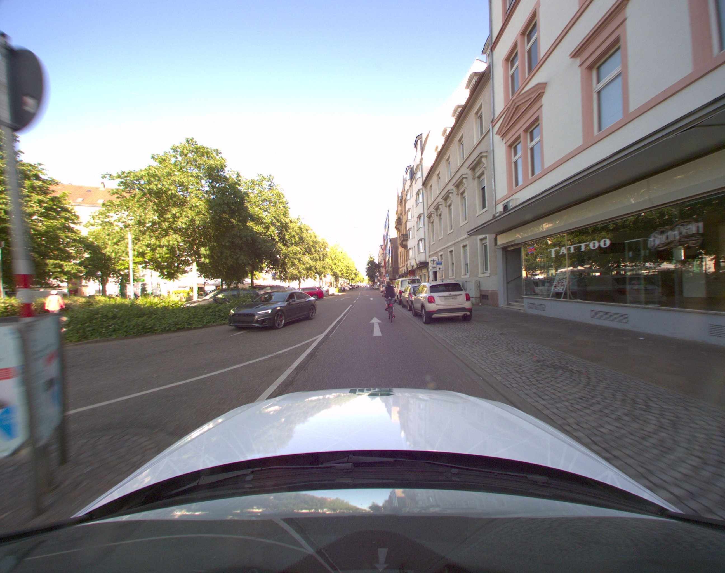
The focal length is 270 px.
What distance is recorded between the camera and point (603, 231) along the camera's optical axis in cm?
1298

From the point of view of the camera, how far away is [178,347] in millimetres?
6948

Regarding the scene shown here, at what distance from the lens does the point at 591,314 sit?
7901mm

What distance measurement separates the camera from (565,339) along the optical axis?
20.6 ft

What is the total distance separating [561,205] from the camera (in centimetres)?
870

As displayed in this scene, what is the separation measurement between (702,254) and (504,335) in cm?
1387

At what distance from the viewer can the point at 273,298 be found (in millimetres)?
11964

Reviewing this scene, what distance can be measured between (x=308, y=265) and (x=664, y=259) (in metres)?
32.6

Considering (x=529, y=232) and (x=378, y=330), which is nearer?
(x=378, y=330)

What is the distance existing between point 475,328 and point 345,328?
4316 millimetres

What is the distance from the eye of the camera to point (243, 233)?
14.5m

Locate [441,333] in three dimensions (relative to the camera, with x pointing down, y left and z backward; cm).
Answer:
(142, -222, -811)

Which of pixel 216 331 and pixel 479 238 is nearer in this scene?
pixel 216 331

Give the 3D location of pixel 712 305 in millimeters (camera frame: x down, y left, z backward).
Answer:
(444, -7658, -6026)

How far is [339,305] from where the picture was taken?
20.8m

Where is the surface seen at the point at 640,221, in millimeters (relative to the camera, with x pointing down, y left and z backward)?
(-2714, -11796, -11719)

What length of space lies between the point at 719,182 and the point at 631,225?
9890mm

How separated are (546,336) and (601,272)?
9371mm

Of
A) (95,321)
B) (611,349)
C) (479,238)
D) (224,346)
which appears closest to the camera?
(611,349)

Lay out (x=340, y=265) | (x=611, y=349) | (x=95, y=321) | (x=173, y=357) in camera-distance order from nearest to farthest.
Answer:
(x=611, y=349) → (x=173, y=357) → (x=95, y=321) → (x=340, y=265)

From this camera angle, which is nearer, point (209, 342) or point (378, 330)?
point (209, 342)

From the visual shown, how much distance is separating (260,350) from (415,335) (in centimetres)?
429

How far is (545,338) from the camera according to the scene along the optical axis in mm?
6527
